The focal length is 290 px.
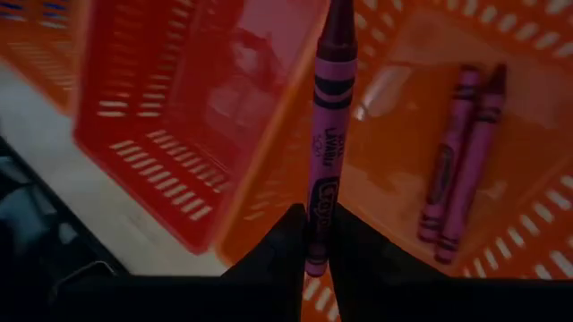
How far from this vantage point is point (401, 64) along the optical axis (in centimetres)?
13.4

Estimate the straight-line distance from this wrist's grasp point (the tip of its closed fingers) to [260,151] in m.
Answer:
0.033

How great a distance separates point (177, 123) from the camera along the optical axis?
204 mm

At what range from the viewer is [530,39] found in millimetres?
111

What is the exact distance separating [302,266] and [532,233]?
0.100 meters

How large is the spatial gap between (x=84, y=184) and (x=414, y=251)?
1.018 feet

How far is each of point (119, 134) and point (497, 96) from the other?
0.662 feet

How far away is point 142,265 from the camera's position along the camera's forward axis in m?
0.272

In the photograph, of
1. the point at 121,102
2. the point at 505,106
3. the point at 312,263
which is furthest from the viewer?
the point at 121,102

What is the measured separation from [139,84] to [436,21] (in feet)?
0.548

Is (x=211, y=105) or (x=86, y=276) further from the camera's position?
(x=86, y=276)

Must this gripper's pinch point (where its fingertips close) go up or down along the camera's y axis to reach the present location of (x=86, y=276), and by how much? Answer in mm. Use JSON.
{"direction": "down", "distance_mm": 97}

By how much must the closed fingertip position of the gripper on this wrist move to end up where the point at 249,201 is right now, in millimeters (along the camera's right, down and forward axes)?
(-29, 0, 23)

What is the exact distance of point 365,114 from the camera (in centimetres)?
14.7

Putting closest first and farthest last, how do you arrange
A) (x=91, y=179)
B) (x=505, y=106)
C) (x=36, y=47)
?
1. (x=505, y=106)
2. (x=36, y=47)
3. (x=91, y=179)

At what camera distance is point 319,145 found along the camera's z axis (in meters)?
0.074

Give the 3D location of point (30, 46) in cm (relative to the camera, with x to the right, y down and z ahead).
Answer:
(-19.0, -8.5, 21.0)

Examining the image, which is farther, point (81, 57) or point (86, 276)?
point (86, 276)

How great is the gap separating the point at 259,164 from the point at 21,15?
0.223 m

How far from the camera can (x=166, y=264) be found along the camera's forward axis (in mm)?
253

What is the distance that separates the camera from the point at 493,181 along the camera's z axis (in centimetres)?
12.5

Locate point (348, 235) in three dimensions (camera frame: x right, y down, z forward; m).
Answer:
(0.016, 0.020, 0.079)

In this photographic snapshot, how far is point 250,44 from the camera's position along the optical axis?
168mm

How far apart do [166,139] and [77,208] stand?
19.6 centimetres

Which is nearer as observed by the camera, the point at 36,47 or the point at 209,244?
the point at 209,244

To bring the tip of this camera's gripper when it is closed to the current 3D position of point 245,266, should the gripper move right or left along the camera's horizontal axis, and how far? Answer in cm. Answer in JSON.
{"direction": "left", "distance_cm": 2.0}

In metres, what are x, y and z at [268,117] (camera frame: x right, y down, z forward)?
(-0.013, -0.026, 0.172)
